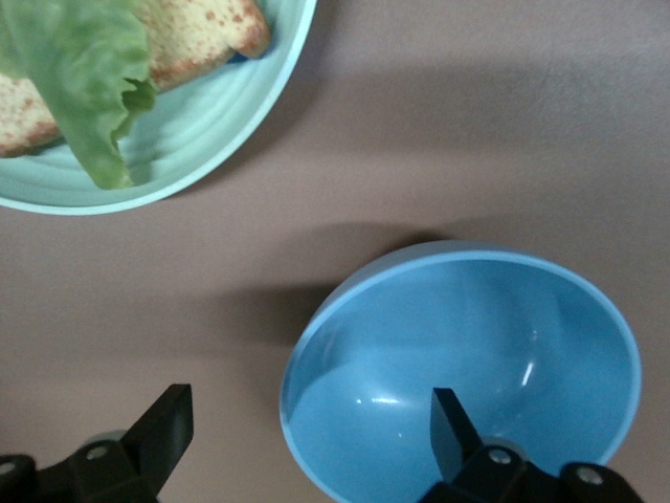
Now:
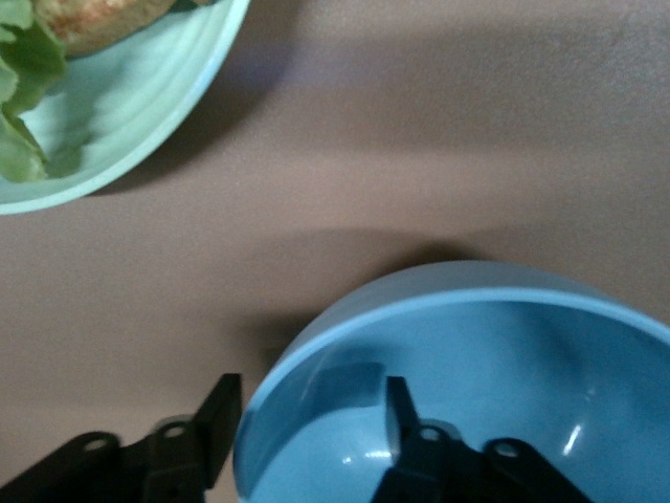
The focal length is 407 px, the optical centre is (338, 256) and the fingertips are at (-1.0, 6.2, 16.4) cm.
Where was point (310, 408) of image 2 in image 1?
[329, 360]
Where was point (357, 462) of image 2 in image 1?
[365, 403]
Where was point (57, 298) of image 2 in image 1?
[111, 286]
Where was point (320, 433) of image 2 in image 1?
[337, 380]
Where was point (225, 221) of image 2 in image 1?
[257, 219]
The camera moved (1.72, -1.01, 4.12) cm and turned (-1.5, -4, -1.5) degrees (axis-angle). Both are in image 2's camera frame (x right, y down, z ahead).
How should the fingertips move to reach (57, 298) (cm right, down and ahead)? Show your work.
In image 1: (111, 286)
Lens distortion: small
With the camera's turn undone = (111, 286) rotated by (1.5, 4, 1.5) degrees = (147, 269)
Disparity in x = 147 - 57 = 90 px
Pixels from centre = 147 - 338 = -191 px
Depth = (focal length * move right - pixels from centre * move ahead) / disparity = (407 * 1.72 - (-191) * 4.12) / 90 = (700.04 - (-786.92)) / 90 = 1486.96 / 90 = 16.5 cm
Right of the camera = (x - centre x) * depth / focal length = (57 - 338) * 16.5 / 407 = -11.4 cm
Down from the camera = (y - centre y) * depth / focal length = (298 - 256) * 16.5 / 407 = 1.7 cm
From the fingertips = (right, down, depth) - fingertips = (-11.4, 1.7, 16.5) - (-1.0, 6.2, 16.4) = (-10.4, -4.5, 0.1) cm
Would closing now pinch that exact spot? no
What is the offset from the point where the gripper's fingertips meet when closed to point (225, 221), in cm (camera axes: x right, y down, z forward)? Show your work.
In image 1: (257, 219)
Lens distortion: small
With the camera's turn undone = (257, 219) rotated by (1.5, 4, 1.5) degrees = (287, 207)
Disparity in x = 287 - 225 = 62 px
Pixels from centre = 287 - 338 = -51 px
Depth = (focal length * move right - pixels from centre * move ahead) / disparity = (407 * 1.72 - (-51) * 4.12) / 62 = (700.04 - (-210.12)) / 62 = 910.16 / 62 = 14.7 cm
Right of the camera = (x - centre x) * depth / focal length = (225 - 338) * 14.7 / 407 = -4.1 cm
Down from the camera = (y - centre y) * depth / focal length = (221 - 256) * 14.7 / 407 = -1.3 cm
From the fingertips = (right, down, depth) - fingertips = (-4.1, -1.3, 14.7) - (-1.0, 6.2, 16.4) = (-3.1, -7.5, -1.7) cm
Would closing now pinch that exact spot? no
